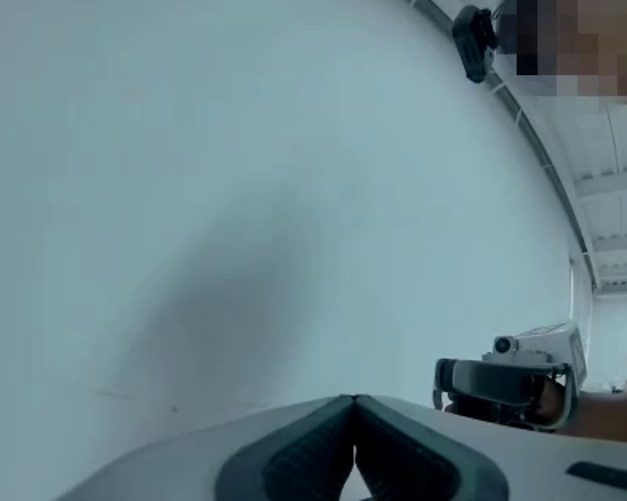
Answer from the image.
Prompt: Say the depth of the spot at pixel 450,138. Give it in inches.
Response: 32.5 in, roughly.

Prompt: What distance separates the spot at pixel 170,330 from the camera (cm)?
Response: The camera is 35.6 cm from the spot at pixel 170,330.

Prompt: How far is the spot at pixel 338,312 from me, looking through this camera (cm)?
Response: The camera is 49.7 cm from the spot at pixel 338,312.

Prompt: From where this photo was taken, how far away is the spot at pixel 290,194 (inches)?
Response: The depth is 19.6 in.

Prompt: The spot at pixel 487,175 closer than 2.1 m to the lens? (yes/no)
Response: Yes

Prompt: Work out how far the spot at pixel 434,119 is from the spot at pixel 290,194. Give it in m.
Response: Straight line: 0.691 m.

